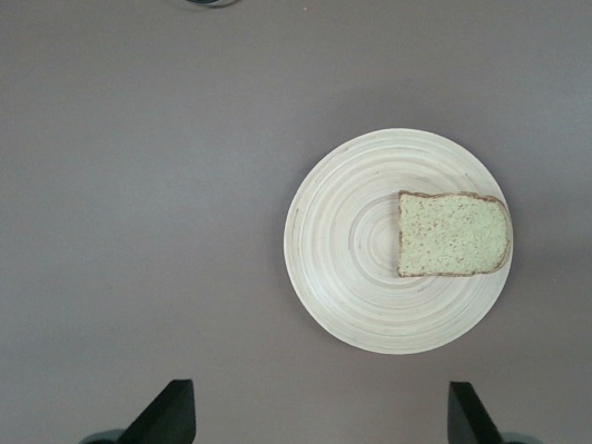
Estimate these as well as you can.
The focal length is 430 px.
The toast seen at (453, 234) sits 43.8 cm from the gripper's fingertips.
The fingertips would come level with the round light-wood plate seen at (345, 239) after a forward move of 44.5 cm.
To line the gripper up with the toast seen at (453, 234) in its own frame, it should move 14.8 cm right and 3.9 cm up.
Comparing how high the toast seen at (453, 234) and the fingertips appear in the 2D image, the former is higher.
